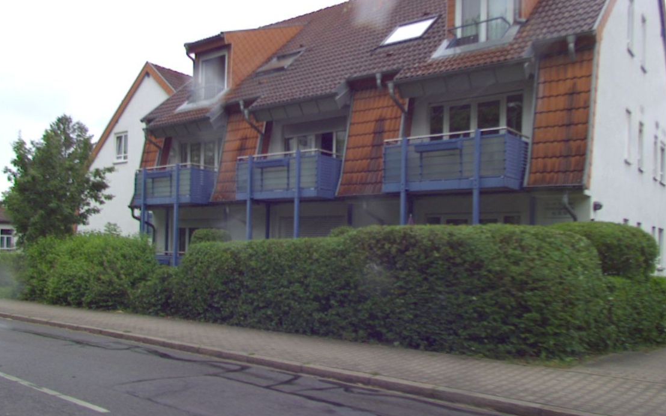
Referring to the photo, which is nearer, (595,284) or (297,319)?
(595,284)

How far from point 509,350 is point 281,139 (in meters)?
11.2

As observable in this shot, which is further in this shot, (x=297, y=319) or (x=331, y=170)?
(x=331, y=170)

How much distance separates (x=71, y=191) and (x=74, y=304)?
6.06 m

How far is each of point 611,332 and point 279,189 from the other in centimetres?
892

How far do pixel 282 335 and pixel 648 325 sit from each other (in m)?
6.73

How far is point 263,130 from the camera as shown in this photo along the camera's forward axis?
18306 millimetres

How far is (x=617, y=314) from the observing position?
10.00 meters

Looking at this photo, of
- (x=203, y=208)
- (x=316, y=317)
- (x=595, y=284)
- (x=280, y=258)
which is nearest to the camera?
(x=595, y=284)

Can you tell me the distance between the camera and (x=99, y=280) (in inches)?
638

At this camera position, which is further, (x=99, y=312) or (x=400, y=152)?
(x=99, y=312)

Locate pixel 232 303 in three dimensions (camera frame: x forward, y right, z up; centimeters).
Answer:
(1279, -218, -201)

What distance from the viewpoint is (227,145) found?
19.1 meters

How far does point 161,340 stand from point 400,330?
440 cm

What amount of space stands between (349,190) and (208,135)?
6830mm

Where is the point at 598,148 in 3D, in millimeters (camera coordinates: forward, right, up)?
(13486, 5670, 1220)

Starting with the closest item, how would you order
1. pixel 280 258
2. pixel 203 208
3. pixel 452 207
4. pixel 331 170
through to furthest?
pixel 280 258 < pixel 452 207 < pixel 331 170 < pixel 203 208

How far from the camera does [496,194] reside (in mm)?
13989

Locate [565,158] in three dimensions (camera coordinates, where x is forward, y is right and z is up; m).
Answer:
(12.82, 4.74, 0.97)

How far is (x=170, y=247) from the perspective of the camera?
69.2 ft

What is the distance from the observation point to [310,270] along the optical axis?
1124cm

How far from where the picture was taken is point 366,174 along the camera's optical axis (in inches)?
613

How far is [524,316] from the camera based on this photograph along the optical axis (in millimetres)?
9027
